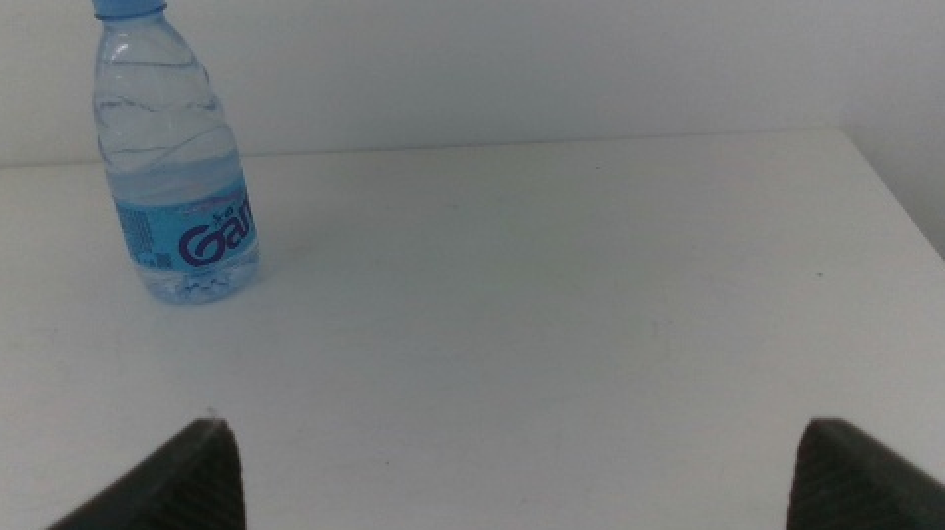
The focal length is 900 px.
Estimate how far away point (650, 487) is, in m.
0.35
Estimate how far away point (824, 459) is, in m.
0.11
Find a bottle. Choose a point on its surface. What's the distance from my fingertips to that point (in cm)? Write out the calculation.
Where the fingertips would meet: at (518, 486), depth ≈ 11.9 cm
Bottle: at (164, 136), depth ≈ 44.0 cm
Forward = object depth − fingertip depth = 44.0 − 11.9 = 32.1 cm
Right of the fingertips ≈ -15.4 cm
Down from the fingertips ≈ -8.5 cm
Straight-line distance = √(forward² + right² + down²) = √(32.1² + (-15.4)² + (-8.5)²) = 36.6 cm
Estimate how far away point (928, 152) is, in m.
0.64
